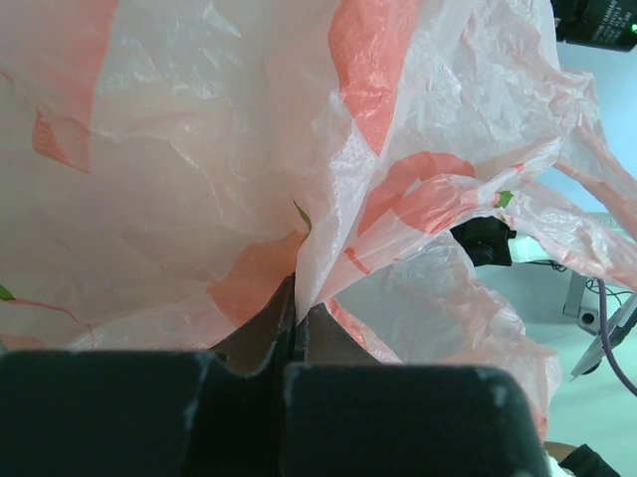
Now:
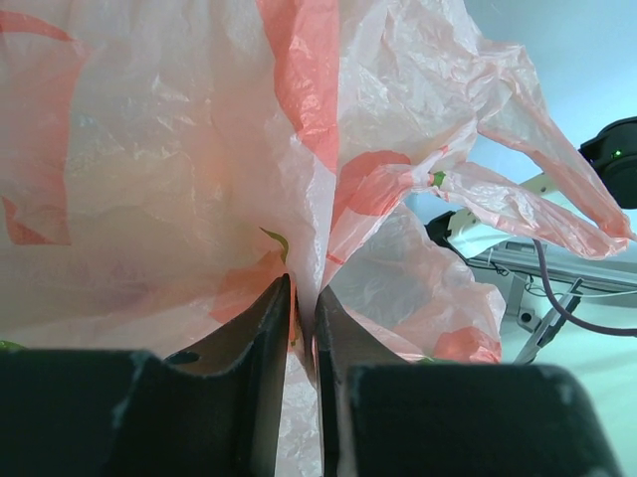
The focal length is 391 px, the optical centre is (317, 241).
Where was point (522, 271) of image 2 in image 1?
hidden
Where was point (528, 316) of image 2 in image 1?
[590, 317]
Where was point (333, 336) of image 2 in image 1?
on the gripper
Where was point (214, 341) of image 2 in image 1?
on the gripper
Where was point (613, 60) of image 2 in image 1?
out of view
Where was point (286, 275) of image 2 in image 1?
moved
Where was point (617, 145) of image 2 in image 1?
out of view
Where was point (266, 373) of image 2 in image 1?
on the gripper
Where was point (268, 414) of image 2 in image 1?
on the gripper
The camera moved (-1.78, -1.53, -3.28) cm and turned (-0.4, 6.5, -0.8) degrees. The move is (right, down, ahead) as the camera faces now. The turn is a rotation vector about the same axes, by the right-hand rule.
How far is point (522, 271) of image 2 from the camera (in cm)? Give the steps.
Match in image 1: hidden, so can't triangulate
Depth ≈ 93.4 cm
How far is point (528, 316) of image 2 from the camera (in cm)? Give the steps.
Match in image 1: (590, 317)
Lens distortion: small
Corrected for the turn = (590, 317) rotated by (0.4, -6.5, 0.8) degrees = (527, 312)
Shift in y = 312 − 316 = -4 px, too small to triangulate
Depth ≈ 100.3 cm
